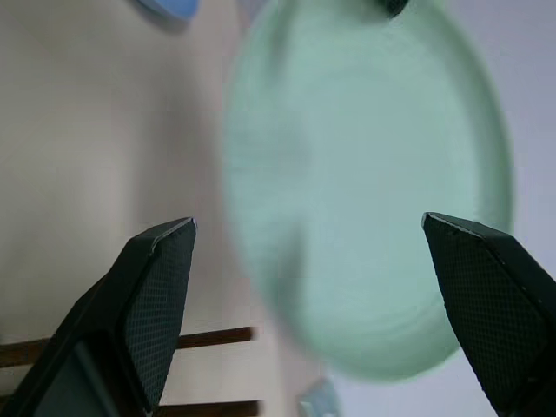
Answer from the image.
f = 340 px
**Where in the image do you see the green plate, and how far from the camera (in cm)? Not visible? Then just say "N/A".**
[374, 191], 18 cm

